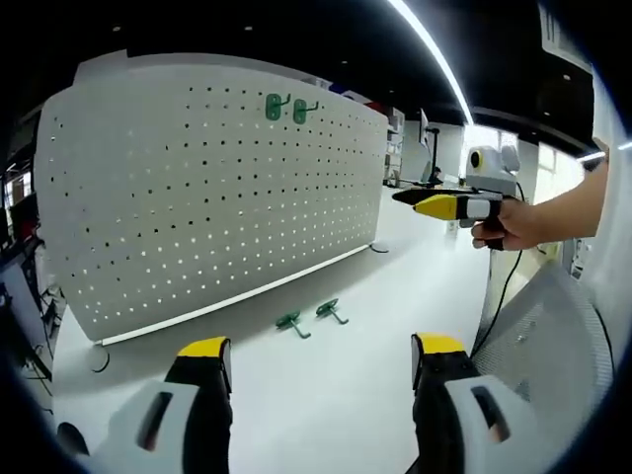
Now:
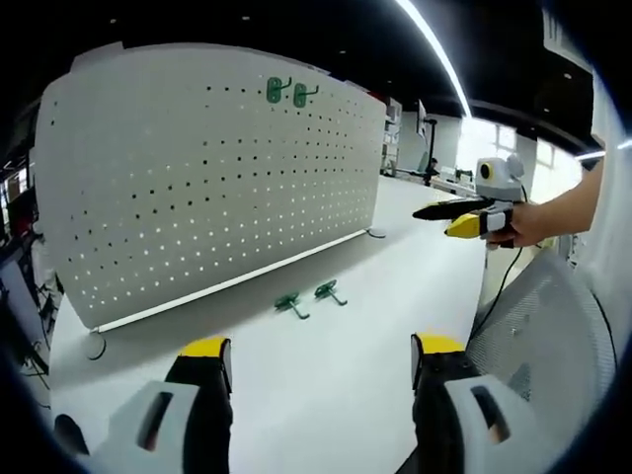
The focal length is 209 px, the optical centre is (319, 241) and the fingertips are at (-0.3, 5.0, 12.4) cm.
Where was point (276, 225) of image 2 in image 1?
[277, 243]
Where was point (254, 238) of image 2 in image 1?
[255, 256]
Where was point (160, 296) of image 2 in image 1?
[162, 313]
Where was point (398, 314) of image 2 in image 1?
[399, 328]
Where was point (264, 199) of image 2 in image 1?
[265, 218]
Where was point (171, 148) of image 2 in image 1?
[171, 166]
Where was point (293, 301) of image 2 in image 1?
[294, 320]
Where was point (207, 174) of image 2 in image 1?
[208, 193]
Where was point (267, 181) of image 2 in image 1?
[267, 199]
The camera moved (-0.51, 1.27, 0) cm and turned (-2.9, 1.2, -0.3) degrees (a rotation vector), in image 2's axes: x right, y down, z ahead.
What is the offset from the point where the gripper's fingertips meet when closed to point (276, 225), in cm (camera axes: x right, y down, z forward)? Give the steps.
In image 1: (277, 243)
Lens distortion: small
With the camera's turn undone = (277, 243) rotated by (2.9, -1.2, 0.3) degrees = (272, 232)
Disparity in y = 232 - 225 = 7 px, too small to triangulate
Depth ≈ 36.0 cm
Right of the camera ≈ -7.6 cm
Down from the camera ≈ -2.8 cm
From the fingertips = (right, down, depth) - fingertips = (-7.6, -2.8, 36.0) - (-0.3, 5.0, 12.4) = (-7.3, -7.8, 23.6) cm
Between the fingers? no
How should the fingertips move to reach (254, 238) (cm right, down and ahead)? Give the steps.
In image 1: (255, 256)
Lens distortion: small
With the camera's turn undone = (255, 256) rotated by (2.9, -1.2, 0.3) degrees = (250, 245)
Disparity in y = 245 - 238 = 7 px, too small to triangulate
Depth ≈ 33.7 cm
Right of the camera ≈ -10.8 cm
Down from the camera ≈ -0.6 cm
From the fingertips = (right, down, depth) - fingertips = (-10.8, -0.6, 33.7) - (-0.3, 5.0, 12.4) = (-10.5, -5.6, 21.3) cm
Between the fingers? no
